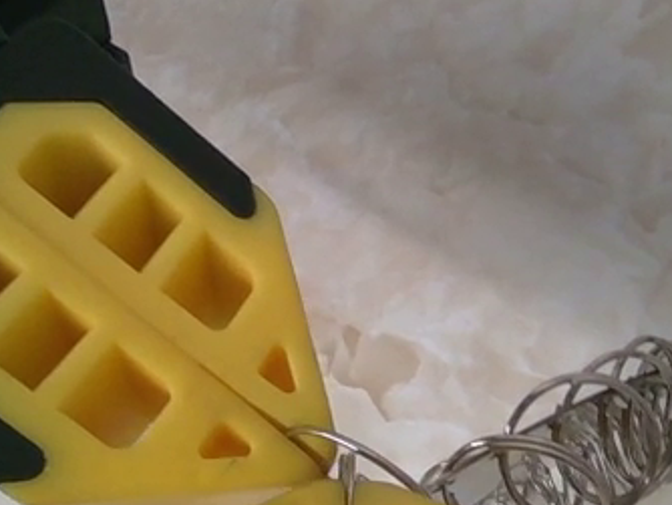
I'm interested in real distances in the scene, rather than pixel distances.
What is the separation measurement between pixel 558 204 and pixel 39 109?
22.1cm

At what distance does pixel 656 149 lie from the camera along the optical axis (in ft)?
0.912

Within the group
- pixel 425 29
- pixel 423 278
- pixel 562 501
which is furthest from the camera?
pixel 425 29

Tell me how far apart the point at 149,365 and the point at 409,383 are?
0.192 meters

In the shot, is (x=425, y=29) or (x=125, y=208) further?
(x=425, y=29)

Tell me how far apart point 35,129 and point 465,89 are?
26.7 centimetres

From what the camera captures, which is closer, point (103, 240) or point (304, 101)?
point (103, 240)

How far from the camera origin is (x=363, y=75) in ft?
1.271

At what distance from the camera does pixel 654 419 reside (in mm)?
202

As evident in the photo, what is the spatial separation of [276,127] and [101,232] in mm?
306

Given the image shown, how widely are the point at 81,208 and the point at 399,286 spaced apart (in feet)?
0.677

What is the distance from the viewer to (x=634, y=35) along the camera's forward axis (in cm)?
31.0

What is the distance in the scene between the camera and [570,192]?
28.9 cm

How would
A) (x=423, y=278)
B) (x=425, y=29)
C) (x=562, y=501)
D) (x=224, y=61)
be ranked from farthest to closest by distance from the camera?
(x=224, y=61) → (x=425, y=29) → (x=423, y=278) → (x=562, y=501)

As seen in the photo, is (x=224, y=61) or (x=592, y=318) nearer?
(x=592, y=318)

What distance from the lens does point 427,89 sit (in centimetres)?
35.8

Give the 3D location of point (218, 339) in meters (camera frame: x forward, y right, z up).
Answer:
(0.104, -0.015, -0.011)

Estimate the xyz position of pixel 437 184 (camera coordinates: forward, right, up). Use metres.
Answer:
(0.325, 0.042, 0.028)

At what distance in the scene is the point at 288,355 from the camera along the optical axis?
107mm

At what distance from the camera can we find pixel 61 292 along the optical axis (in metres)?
0.098

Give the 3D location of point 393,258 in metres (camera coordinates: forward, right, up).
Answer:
(0.317, 0.023, -0.002)

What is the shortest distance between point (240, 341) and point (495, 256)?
0.200 metres

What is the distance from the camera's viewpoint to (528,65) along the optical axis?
0.333 metres
